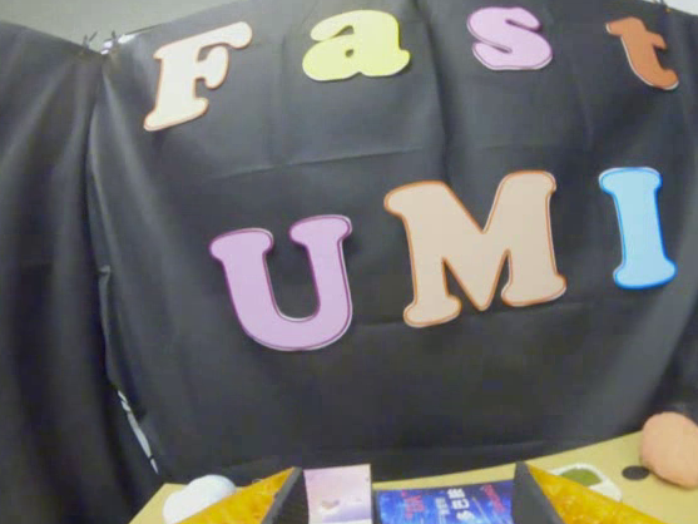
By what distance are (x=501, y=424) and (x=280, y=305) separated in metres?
0.570

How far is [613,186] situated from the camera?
0.777 metres

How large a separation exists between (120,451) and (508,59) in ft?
4.761

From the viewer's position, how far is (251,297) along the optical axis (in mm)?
879

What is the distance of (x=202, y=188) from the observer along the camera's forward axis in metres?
0.903

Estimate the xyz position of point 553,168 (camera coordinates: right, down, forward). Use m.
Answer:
(0.434, -0.251, 0.806)

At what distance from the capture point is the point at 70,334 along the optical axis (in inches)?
30.00

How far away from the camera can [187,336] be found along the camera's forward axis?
890mm

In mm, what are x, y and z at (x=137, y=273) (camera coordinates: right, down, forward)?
(-508, 14, 894)

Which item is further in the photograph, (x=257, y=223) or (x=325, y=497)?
(x=257, y=223)

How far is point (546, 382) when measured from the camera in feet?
2.544

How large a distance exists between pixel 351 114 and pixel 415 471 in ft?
3.060

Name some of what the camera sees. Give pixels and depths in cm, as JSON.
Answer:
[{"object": "blue-covered book", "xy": [446, 518], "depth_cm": 46.7}, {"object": "small green-and-white dish", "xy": [588, 475], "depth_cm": 52.0}, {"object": "pink-covered book", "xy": [336, 512], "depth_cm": 49.5}]

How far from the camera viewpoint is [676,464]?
1.348ft

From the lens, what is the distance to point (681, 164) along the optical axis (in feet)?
2.453

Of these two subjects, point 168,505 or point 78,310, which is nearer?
point 168,505

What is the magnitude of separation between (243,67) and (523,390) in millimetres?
1100
